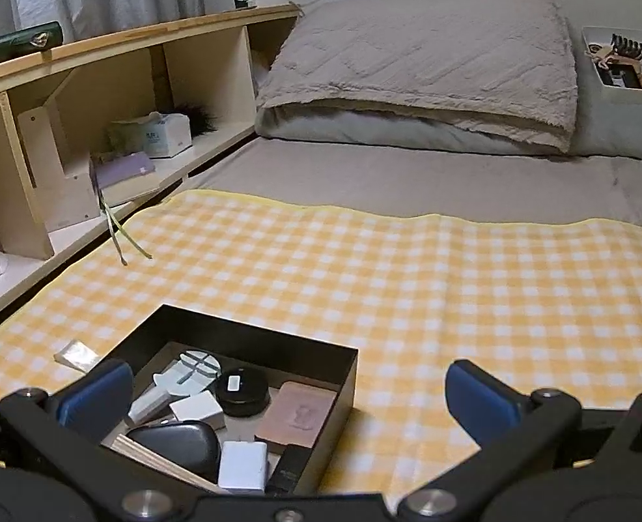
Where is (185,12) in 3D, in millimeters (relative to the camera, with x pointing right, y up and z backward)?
(-414, 773, -1322)

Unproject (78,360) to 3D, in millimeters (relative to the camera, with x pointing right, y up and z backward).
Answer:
(-257, -109, -463)

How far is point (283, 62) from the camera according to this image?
3.478 ft

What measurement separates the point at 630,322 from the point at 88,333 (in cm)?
63.1

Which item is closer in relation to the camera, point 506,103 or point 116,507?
point 116,507

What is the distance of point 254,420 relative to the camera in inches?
16.48

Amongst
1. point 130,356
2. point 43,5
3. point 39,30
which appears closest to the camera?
point 130,356

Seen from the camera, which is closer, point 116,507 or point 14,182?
point 116,507

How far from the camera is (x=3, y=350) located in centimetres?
47.5

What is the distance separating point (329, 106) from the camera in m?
1.066

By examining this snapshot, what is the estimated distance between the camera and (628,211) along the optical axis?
710mm

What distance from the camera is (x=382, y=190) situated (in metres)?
0.866

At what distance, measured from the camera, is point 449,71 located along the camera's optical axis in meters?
0.944

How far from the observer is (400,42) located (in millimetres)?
980

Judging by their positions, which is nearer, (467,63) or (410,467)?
(410,467)

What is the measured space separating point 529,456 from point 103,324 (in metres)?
0.551

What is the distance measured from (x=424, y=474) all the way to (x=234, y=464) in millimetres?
152

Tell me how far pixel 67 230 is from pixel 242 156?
446 mm

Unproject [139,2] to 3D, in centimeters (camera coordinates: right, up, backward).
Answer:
(-48.3, 69.6, -110.4)

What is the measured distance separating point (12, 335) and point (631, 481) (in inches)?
24.22

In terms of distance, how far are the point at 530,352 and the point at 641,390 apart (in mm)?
130

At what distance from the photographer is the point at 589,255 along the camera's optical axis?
23.82 inches

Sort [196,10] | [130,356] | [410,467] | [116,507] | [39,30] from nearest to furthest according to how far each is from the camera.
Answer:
[116,507]
[410,467]
[130,356]
[39,30]
[196,10]
